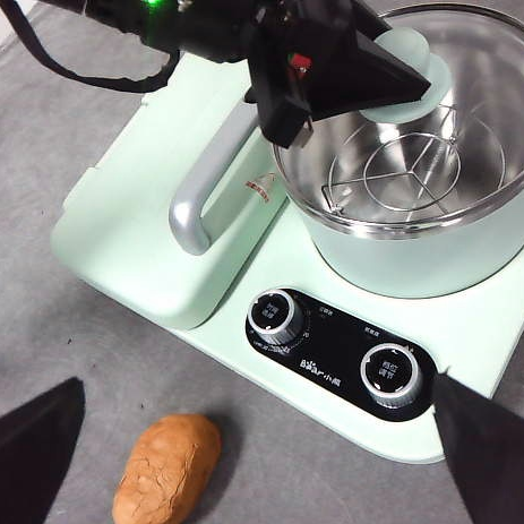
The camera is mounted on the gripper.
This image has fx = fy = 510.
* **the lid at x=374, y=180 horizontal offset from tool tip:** right 0.070 meters
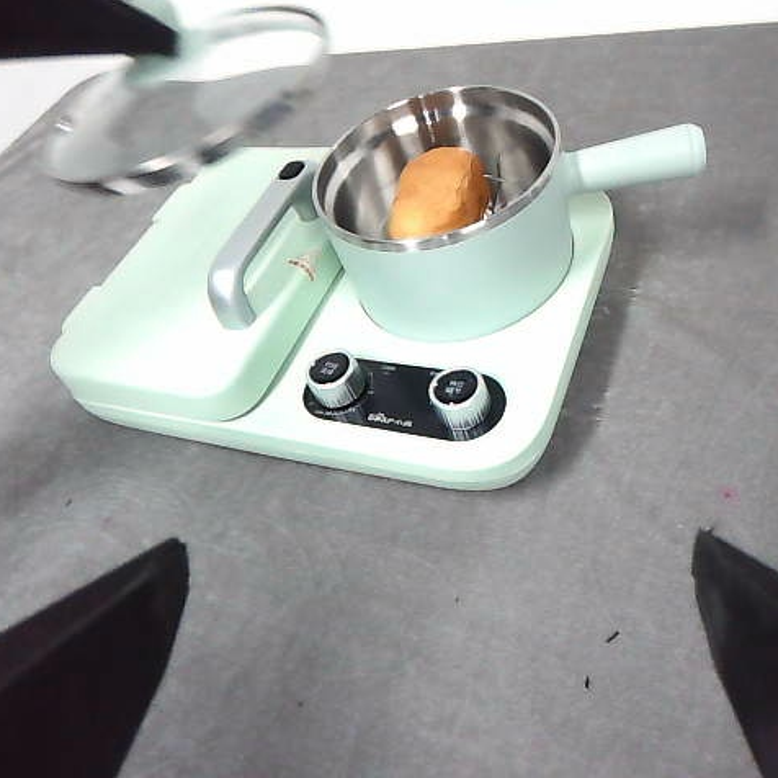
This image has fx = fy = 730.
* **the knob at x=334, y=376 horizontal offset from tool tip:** left 0.065 meters
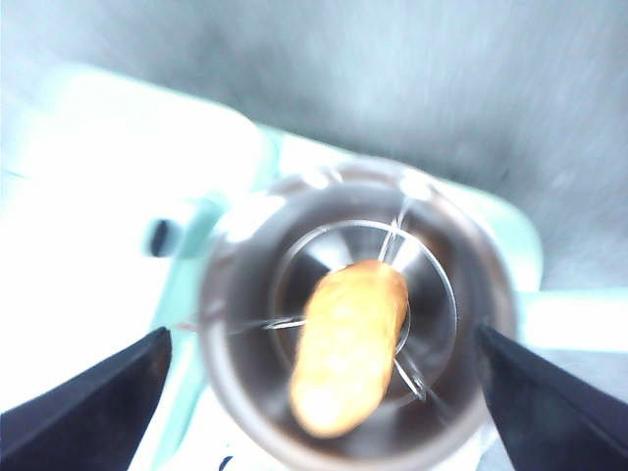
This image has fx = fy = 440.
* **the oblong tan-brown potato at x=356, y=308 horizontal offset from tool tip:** right 0.015 meters
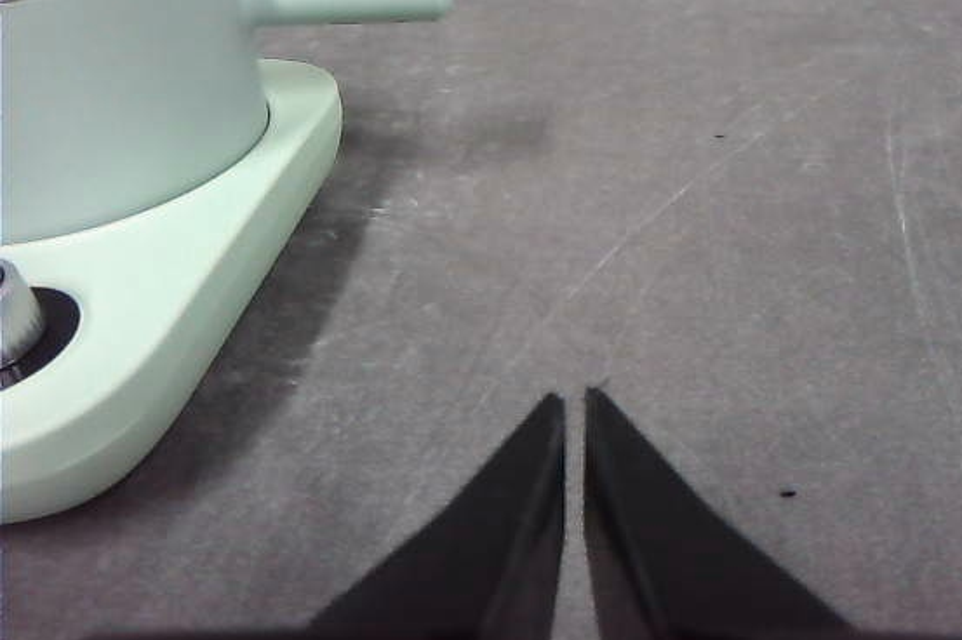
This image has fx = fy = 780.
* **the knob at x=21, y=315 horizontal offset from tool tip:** left 0.154 meters
